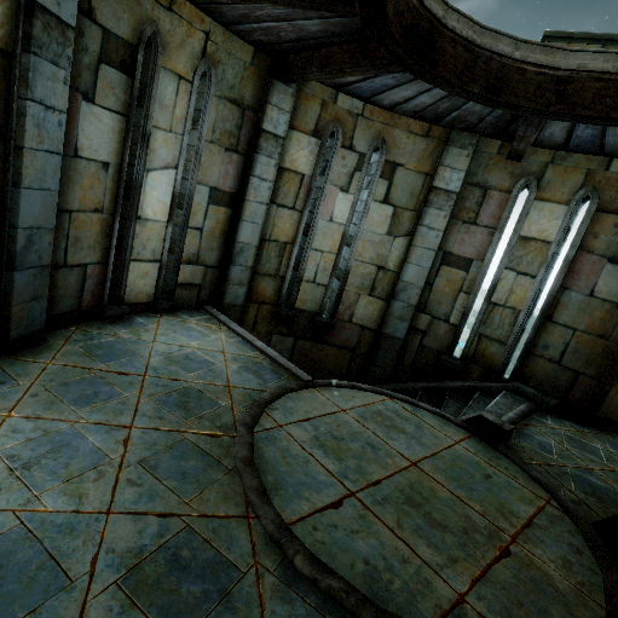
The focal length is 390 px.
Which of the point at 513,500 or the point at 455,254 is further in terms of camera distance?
the point at 455,254

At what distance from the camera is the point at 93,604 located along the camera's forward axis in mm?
1939

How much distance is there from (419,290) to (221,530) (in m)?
6.13

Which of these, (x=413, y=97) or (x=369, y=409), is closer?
(x=369, y=409)

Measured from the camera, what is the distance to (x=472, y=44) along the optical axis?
4.26m

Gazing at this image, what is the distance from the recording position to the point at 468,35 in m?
4.17

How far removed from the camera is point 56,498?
7.98 ft

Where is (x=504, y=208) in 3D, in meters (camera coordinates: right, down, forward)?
(3.51, -1.81, 7.17)

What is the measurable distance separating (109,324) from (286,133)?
161 inches

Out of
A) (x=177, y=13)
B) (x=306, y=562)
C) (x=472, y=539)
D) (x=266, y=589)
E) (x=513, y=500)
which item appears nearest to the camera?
(x=266, y=589)

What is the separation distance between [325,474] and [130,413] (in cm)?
187

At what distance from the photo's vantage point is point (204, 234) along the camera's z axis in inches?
246

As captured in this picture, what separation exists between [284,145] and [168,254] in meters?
2.69

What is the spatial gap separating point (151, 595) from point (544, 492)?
13.3ft

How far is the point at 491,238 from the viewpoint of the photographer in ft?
24.0

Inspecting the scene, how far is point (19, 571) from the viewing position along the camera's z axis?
1.97 m

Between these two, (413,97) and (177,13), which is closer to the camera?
(177,13)

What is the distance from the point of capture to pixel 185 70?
5027 mm

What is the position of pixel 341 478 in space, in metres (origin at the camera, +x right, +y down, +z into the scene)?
(0.28, 1.52, 3.49)

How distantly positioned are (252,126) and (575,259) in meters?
5.75

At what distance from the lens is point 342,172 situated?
283 inches

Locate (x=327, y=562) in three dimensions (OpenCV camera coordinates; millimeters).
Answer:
(115, 1708, 2605)

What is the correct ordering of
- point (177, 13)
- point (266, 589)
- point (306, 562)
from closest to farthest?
1. point (266, 589)
2. point (306, 562)
3. point (177, 13)
